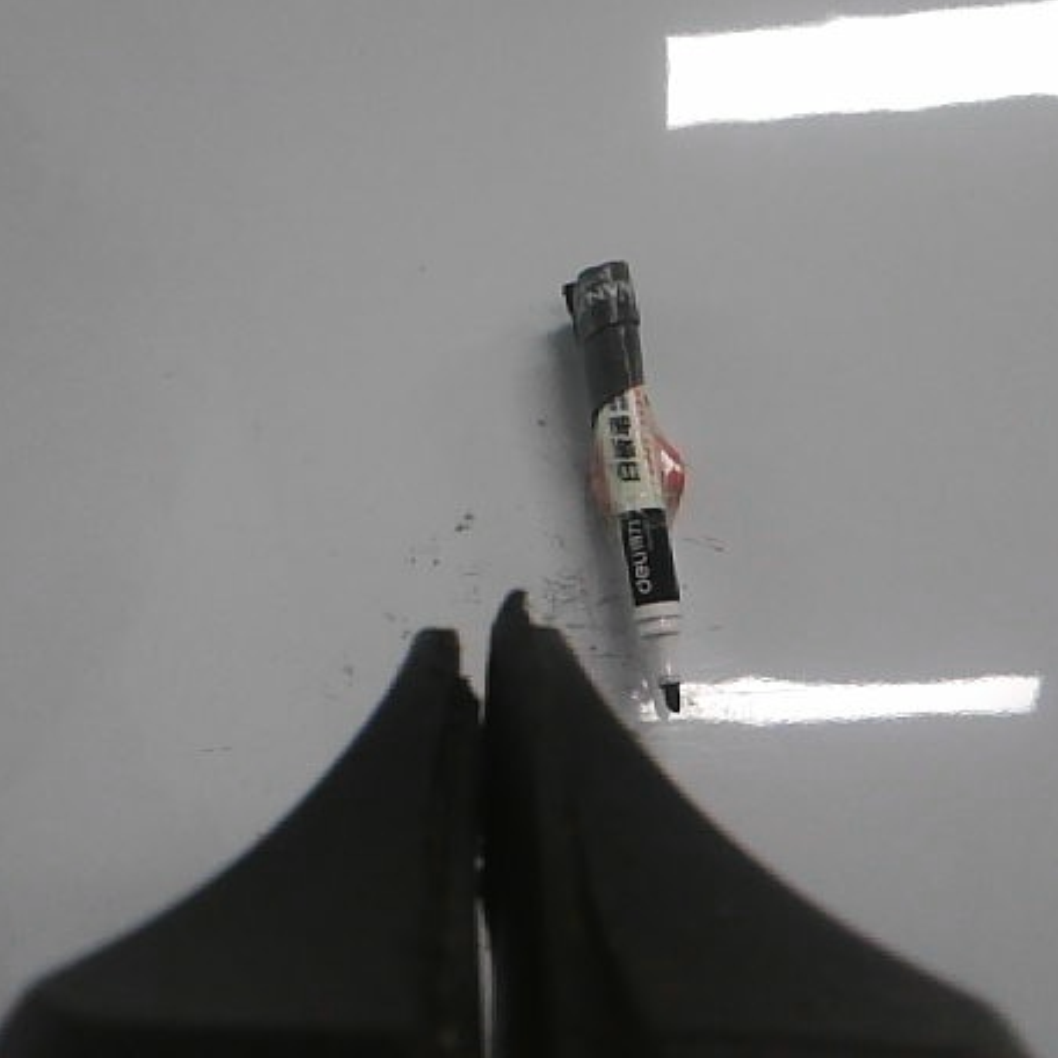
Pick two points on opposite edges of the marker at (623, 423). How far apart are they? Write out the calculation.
Real size ~ 11.2 cm
Endpoints: (581, 272), (679, 625)
Size in pixels = sqrt((679 - 581)**2 + (625 - 272)**2) = 366 px
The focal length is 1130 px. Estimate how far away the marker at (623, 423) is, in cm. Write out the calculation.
Depth = focal length * real size / size in pixels = 1130 * 11.2 / 366 = 34.6 cm
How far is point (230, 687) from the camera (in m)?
0.35
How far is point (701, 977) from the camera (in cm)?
6.2
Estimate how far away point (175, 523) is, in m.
0.37
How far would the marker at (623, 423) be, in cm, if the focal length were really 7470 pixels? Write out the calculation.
Depth = focal length * real size / size in pixels = 7470 * 11.2 / 366 = 228.6 cm
